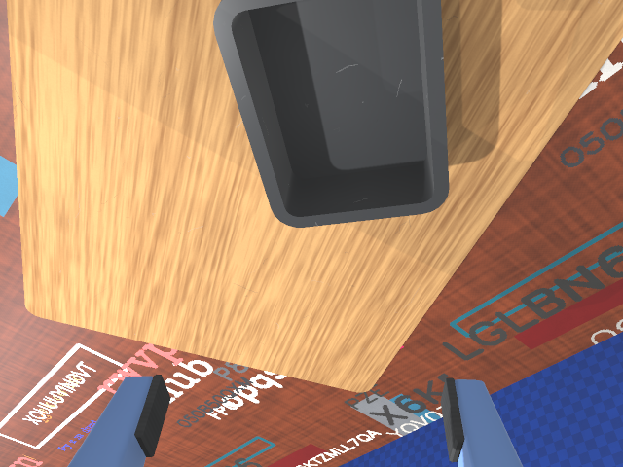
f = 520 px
Say how far the tray @ [341, 104] is from the point at [94, 332]. Tell me briefly. -> Just about 10.2 in.
Pick the nearer of the point at [30, 378] and the point at [337, 167]. Tell me briefly. -> The nearer one is the point at [337, 167].
Compare the depth of the point at [254, 313] and the tray @ [341, 104]. Which is farther? Tell me briefly. -> The point at [254, 313] is the farther one.
Compare the point at [29, 129] with the point at [440, 364]: which one is closer to the camera? Tell me briefly. -> The point at [29, 129], by the look of it.
Which one is less deep in the scene, the point at [502, 278] or the point at [94, 332]? Tell me briefly. -> The closer one is the point at [502, 278].
If you measured straight from the point at [29, 129] to the point at [440, 364] with a ruler, what would you get? Tell me briefly. -> 12.0 in
